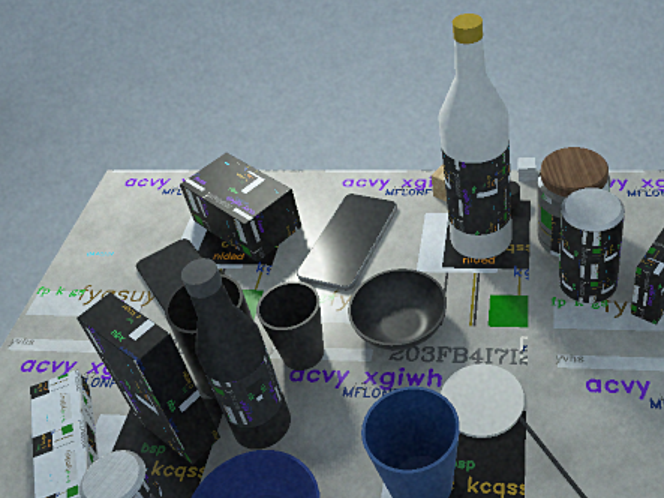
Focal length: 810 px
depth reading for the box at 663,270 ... 31.7 in
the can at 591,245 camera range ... 32.3 in
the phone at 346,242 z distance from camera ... 40.0 in
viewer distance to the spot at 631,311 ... 34.1 in
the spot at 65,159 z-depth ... 106.0 in
